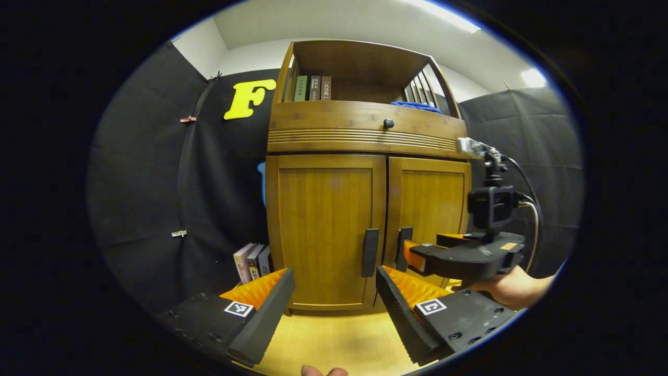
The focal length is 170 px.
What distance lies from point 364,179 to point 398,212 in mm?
127

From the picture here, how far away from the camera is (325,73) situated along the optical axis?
64.9 cm

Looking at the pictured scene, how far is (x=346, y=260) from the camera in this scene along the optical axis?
0.395 metres

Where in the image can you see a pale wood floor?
[339, 339]

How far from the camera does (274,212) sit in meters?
0.371

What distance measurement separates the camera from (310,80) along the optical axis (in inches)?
22.42

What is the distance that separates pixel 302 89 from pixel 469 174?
0.711m

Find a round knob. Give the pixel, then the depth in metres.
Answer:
(388, 123), 0.354 metres

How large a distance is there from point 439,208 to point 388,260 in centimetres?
21.2

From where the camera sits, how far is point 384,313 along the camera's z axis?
17.63 inches

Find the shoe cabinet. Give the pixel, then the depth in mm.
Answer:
(365, 209), 387 mm

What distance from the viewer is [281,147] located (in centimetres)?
36.4

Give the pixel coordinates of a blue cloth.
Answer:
(415, 106)

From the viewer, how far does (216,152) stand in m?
0.729

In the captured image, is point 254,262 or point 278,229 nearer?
point 278,229

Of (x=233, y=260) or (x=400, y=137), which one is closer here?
(x=400, y=137)

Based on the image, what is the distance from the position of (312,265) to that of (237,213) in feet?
1.997

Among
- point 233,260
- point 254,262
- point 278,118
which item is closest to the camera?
point 278,118

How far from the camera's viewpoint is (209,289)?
0.680 m

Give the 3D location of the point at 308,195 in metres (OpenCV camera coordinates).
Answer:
(-0.055, 0.012, 0.380)

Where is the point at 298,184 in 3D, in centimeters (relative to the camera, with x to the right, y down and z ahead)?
(-7.9, -1.8, 37.6)
